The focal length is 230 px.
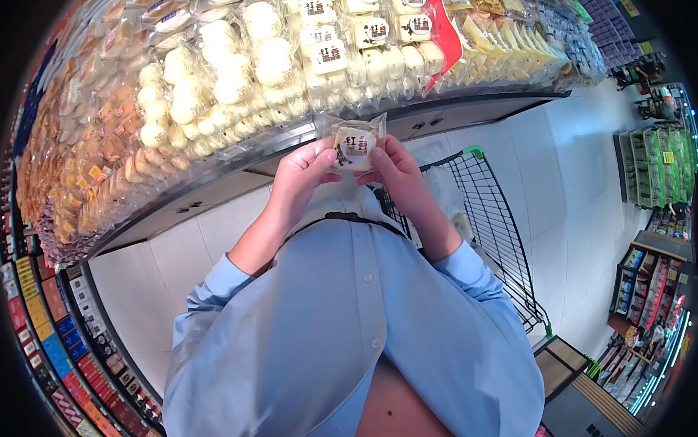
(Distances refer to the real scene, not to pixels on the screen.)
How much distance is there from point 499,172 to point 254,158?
1.64 meters

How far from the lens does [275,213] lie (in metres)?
0.32

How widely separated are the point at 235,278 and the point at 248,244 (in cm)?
5.8

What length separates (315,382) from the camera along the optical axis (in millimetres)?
164

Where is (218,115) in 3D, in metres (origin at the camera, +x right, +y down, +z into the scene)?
(-0.261, -0.207, 0.383)

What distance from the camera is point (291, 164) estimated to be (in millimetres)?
321

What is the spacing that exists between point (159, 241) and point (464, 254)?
2.08 m

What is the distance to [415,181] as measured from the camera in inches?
12.86

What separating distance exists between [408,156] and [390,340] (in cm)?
25.8

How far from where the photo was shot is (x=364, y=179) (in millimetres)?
387

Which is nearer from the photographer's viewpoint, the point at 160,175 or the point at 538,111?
the point at 160,175

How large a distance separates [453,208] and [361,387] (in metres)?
0.76

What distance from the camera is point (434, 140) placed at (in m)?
1.38

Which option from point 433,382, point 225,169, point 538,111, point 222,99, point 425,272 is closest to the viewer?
point 433,382

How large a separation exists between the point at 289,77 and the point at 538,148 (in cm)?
202.2

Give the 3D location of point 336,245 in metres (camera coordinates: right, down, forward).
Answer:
(-0.018, 0.037, 0.323)

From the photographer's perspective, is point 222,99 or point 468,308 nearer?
point 468,308

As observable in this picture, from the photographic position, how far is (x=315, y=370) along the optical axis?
0.17 m

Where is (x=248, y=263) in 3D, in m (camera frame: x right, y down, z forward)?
(-0.149, 0.065, 0.319)

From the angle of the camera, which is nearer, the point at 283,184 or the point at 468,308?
the point at 468,308

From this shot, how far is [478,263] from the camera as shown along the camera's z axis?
36.6cm

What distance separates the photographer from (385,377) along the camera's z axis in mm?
177

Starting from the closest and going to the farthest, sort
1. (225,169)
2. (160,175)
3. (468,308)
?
(468,308)
(160,175)
(225,169)
